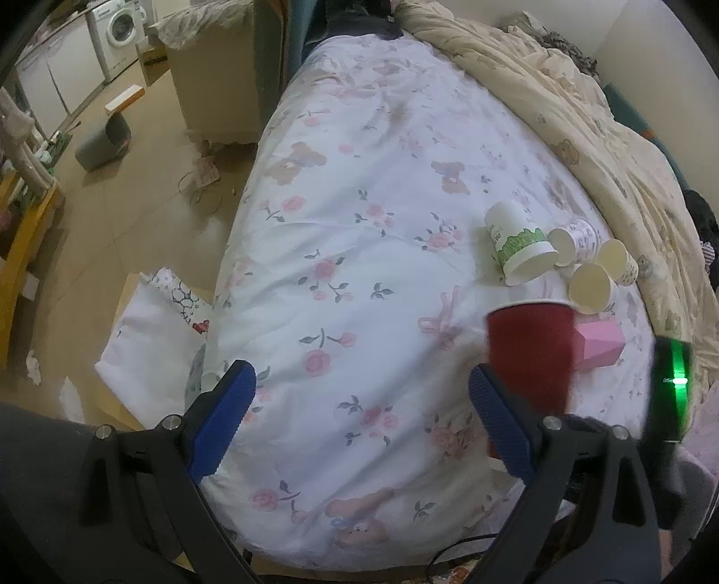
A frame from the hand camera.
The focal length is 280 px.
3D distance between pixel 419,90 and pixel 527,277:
36.7 cm
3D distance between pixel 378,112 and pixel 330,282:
27.9 cm
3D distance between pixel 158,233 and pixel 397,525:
97.2 cm
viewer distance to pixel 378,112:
34.5 cm
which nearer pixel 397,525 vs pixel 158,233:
pixel 397,525
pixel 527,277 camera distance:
28.4 cm
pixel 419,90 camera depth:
39.2 cm
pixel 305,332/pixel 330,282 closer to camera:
pixel 305,332
